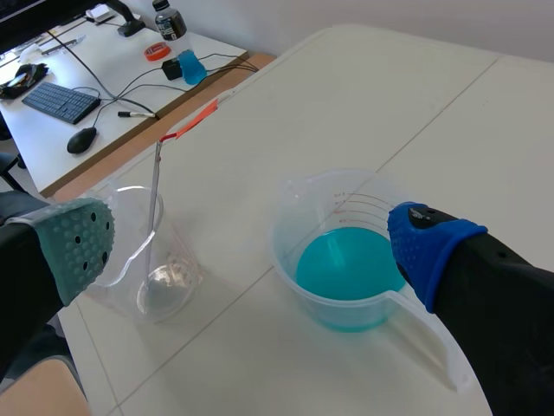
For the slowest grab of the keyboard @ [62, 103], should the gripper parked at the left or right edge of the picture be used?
Right.
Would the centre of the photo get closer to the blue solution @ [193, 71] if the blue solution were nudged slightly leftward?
No.
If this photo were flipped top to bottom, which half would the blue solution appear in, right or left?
Left.
